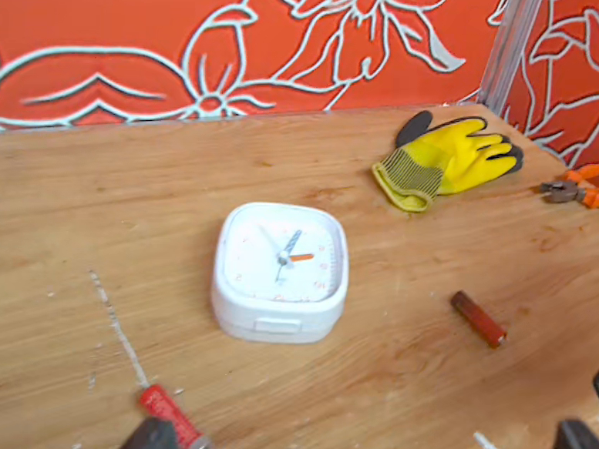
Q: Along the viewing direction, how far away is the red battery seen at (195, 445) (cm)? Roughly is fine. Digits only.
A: 27
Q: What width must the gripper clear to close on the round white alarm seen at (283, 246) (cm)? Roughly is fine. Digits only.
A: 9
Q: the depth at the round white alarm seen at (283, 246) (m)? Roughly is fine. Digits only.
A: 0.38
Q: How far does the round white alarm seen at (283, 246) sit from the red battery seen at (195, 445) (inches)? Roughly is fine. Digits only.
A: 5
